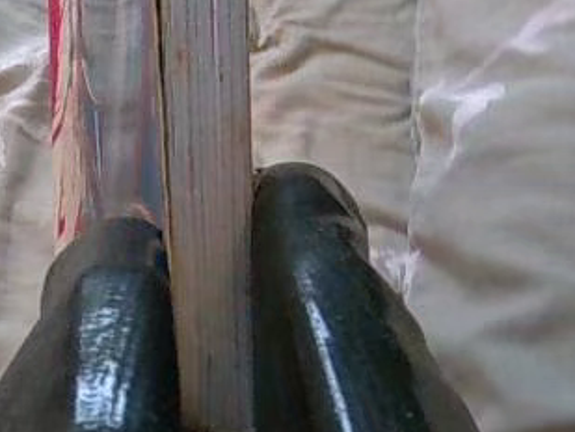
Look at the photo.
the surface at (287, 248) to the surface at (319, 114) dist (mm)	431
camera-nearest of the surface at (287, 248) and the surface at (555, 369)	surface at (287, 248)
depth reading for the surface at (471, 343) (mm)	318
